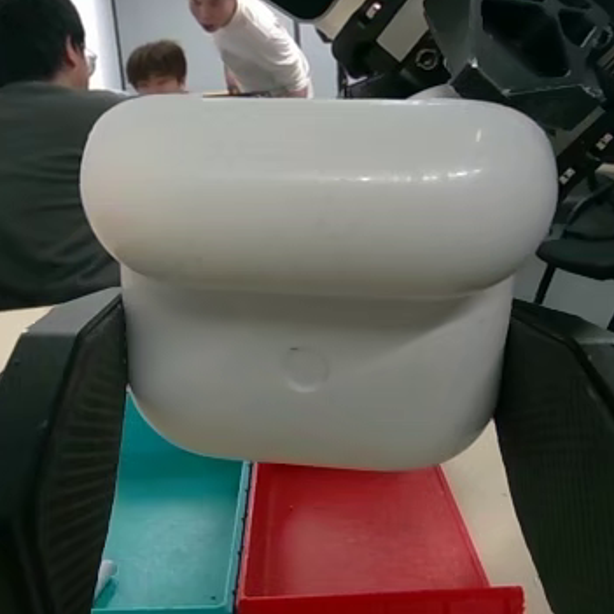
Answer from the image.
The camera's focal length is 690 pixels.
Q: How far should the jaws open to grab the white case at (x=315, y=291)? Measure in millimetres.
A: 50 millimetres
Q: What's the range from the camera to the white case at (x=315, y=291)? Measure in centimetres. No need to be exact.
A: 8 centimetres
